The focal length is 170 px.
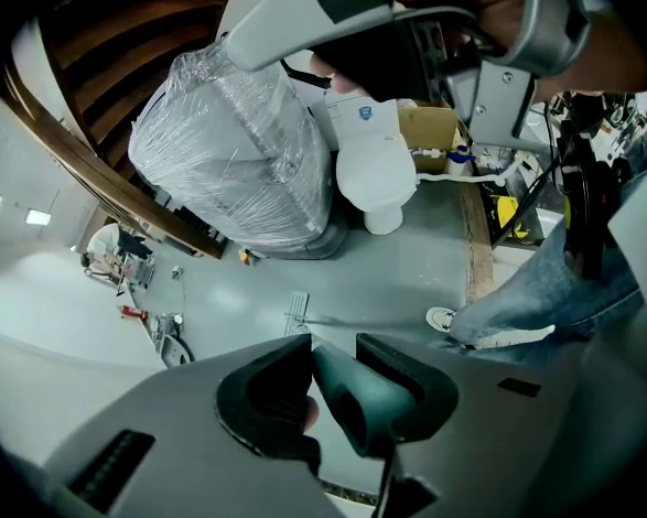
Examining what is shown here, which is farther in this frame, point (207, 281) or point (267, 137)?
point (207, 281)

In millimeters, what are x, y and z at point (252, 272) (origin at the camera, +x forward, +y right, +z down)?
(1412, -622, 122)

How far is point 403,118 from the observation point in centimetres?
86.0

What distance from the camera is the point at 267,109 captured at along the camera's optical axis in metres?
0.47

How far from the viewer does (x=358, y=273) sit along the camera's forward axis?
3.537ft

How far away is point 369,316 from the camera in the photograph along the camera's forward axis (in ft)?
3.13

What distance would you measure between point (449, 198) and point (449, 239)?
1.178ft

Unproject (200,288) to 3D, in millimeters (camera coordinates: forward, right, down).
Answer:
(1626, -1379, 329)

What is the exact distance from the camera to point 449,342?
28.93 inches

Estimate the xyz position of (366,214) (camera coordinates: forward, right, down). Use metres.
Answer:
(1.041, 0.279, -0.293)

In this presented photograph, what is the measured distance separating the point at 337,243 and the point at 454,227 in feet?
2.70

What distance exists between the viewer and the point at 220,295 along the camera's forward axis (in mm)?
1462

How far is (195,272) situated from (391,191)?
219.6cm

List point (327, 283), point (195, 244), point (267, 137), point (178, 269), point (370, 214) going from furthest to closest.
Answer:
point (178, 269), point (195, 244), point (327, 283), point (370, 214), point (267, 137)

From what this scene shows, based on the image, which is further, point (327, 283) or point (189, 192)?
point (327, 283)

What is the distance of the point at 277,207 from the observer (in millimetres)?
720

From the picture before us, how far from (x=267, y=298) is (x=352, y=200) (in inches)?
38.06

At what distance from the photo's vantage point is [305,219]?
0.83 meters

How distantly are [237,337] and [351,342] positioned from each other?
94.0cm

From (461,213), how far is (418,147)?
0.60 m

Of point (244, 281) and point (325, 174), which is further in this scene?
point (244, 281)

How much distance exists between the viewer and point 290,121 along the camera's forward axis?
0.58 meters

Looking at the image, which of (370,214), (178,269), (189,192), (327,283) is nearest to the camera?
(189,192)
